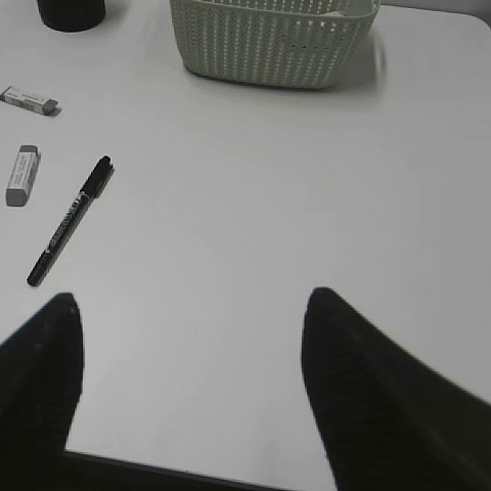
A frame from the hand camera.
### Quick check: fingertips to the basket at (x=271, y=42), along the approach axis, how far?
About 40.5 cm

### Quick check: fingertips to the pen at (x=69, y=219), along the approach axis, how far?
About 27.1 cm

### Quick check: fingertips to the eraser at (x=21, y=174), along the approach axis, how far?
About 31.0 cm

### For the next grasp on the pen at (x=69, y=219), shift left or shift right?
Left

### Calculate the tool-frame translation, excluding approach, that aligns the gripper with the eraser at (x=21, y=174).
14.2 cm left, 6.3 cm down

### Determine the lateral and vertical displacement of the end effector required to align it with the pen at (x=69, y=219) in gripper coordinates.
9.7 cm left, 8.8 cm down

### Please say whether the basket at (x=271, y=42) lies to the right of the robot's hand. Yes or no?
Yes

